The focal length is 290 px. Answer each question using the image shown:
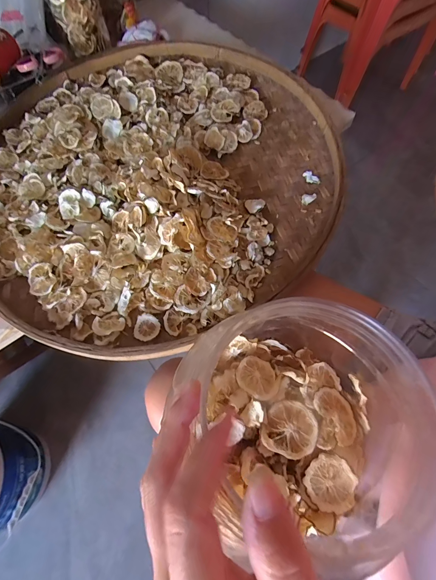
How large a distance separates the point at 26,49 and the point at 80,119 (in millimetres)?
212

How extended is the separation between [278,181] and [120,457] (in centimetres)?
78.4

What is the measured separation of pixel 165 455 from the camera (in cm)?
13.7

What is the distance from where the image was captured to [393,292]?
92.2 cm

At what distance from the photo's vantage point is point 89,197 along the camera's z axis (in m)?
0.46

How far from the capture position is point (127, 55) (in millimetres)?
636

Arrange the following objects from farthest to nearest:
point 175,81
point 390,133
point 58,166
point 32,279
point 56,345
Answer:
1. point 390,133
2. point 175,81
3. point 58,166
4. point 32,279
5. point 56,345

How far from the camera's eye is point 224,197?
44.5 centimetres

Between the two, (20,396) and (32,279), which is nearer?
(32,279)

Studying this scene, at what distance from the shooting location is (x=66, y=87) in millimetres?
613

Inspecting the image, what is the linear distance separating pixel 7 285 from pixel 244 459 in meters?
0.41

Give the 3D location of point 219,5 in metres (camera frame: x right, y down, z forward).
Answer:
(0.006, -1.144, 1.138)

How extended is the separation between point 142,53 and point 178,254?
546 mm

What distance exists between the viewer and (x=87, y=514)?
0.73 metres

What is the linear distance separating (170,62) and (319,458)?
76.8 centimetres

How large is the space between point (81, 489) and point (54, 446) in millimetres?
135

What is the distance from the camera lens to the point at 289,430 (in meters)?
0.28

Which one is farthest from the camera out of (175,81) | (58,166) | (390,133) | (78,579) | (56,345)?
(390,133)

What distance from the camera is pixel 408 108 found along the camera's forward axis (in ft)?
3.93

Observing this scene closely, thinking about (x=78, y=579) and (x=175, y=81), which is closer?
(x=175, y=81)

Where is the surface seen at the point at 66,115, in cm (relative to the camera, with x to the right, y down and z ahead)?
(-29.2, -33.6, 54.0)

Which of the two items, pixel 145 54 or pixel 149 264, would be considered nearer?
pixel 149 264

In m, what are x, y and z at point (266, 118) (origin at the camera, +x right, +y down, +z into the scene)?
(0.094, -0.335, 0.560)
